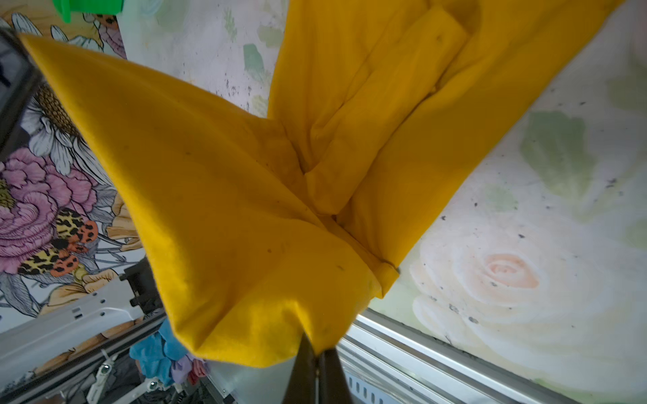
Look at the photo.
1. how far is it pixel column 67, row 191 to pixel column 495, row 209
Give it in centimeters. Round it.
81
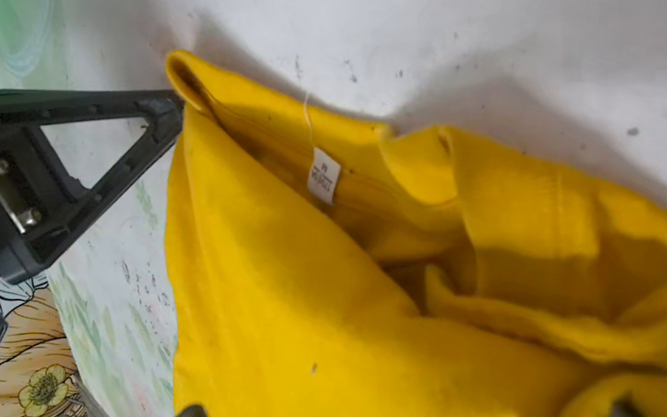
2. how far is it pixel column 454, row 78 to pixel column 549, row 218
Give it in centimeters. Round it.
4
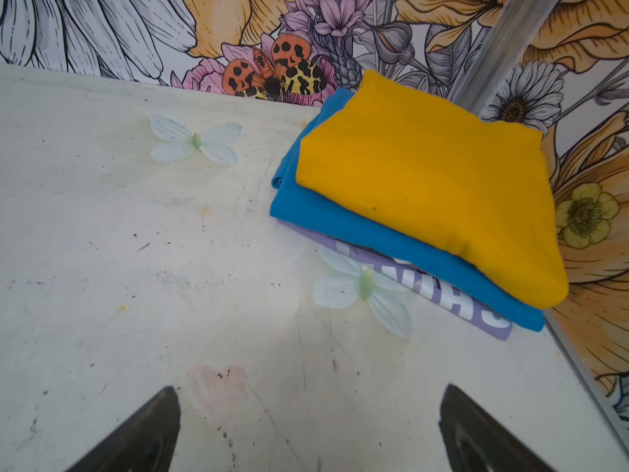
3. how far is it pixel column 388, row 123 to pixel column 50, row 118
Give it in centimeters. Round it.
35
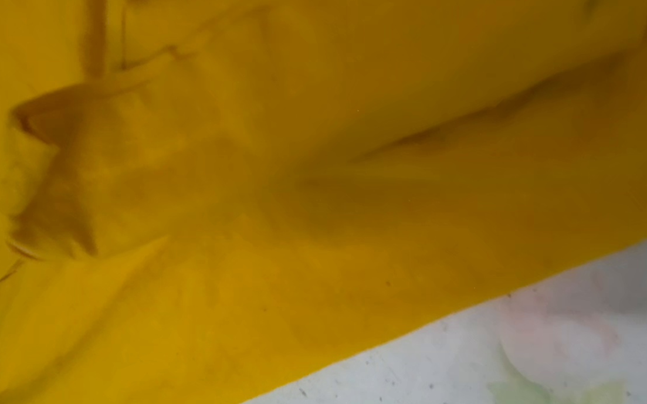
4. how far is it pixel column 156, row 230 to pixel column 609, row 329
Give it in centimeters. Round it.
14
